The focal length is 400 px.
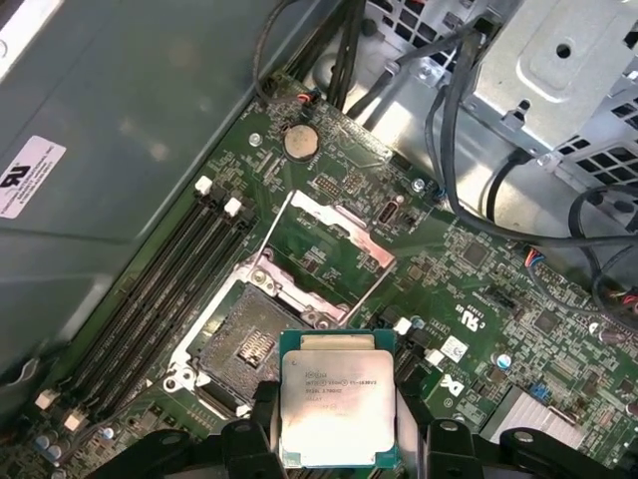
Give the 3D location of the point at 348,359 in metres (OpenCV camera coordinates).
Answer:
(0.012, 0.044, 0.151)

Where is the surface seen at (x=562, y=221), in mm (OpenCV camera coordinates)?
(157, -15, 250)

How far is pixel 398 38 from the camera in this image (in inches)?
9.77

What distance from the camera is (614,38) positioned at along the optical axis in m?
0.156

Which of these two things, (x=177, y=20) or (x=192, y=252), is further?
(x=192, y=252)

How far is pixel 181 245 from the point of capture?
0.234m

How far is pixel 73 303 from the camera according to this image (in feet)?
0.708

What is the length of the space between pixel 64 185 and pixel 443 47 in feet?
0.663

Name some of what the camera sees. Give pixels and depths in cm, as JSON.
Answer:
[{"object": "socket", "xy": [249, 344], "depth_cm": 23.1}, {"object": "chip", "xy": [338, 409], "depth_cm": 14.9}]

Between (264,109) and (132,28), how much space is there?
0.118m

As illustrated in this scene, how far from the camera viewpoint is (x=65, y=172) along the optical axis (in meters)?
0.141

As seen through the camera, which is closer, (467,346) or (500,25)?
(500,25)

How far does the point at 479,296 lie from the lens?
23.4cm

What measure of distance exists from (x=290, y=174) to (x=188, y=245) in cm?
7.3

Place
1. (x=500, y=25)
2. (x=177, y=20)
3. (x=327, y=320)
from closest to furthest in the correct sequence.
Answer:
1. (x=177, y=20)
2. (x=500, y=25)
3. (x=327, y=320)

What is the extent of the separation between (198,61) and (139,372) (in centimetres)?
17.5

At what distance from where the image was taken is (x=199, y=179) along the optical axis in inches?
8.57

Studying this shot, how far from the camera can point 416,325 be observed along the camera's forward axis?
225 millimetres
